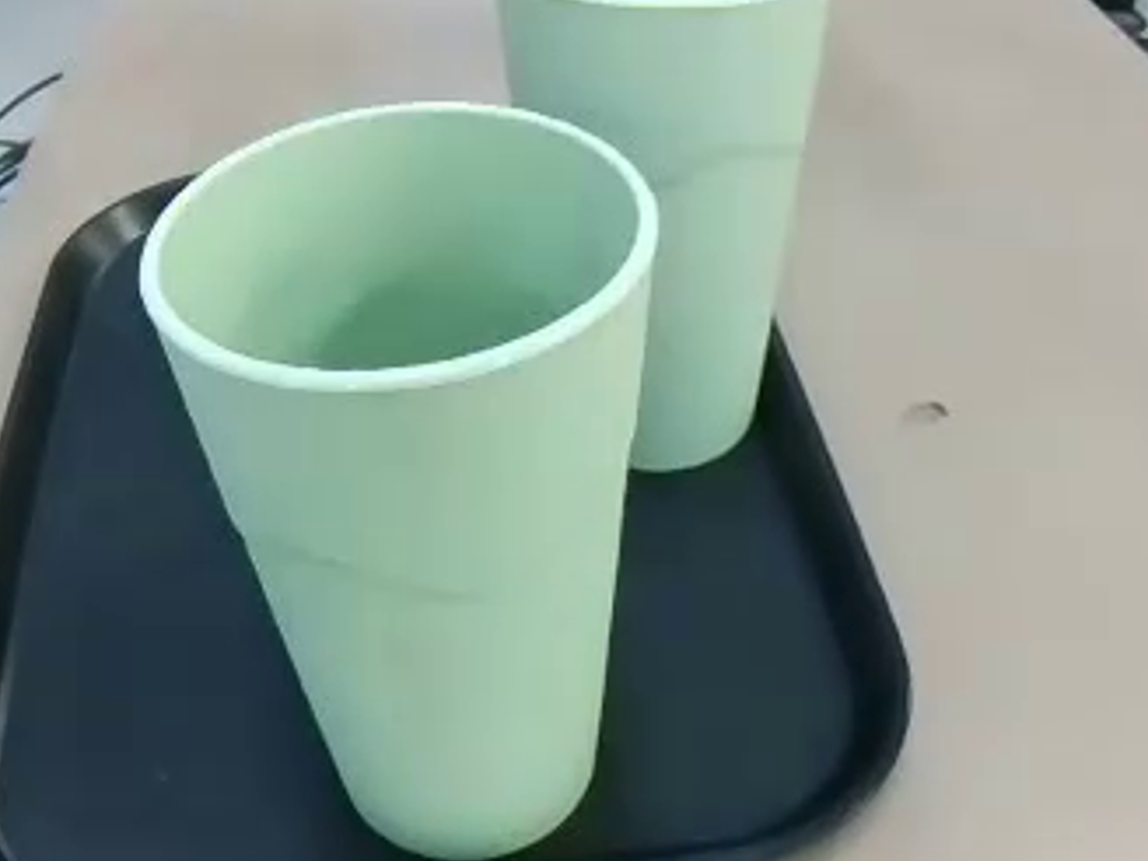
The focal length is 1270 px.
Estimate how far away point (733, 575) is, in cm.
36.3
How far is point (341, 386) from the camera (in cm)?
17.8
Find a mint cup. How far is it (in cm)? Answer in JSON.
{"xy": [397, 295], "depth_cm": 26.1}
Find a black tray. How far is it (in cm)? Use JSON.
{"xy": [124, 750], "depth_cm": 33.2}
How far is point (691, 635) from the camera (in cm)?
35.0
